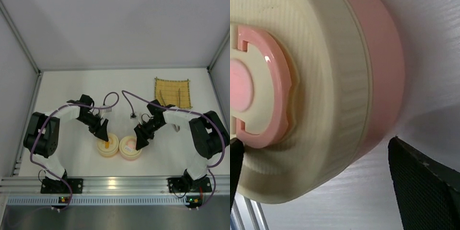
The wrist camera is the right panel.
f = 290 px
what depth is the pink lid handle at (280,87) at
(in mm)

around 110 millimeters

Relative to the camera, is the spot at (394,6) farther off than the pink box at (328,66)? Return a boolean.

true

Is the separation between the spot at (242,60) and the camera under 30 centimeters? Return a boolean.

true

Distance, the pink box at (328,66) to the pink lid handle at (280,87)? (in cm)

around 2.3 centimeters

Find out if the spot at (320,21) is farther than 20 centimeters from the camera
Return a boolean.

false

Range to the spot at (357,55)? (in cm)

around 10.7 centimeters

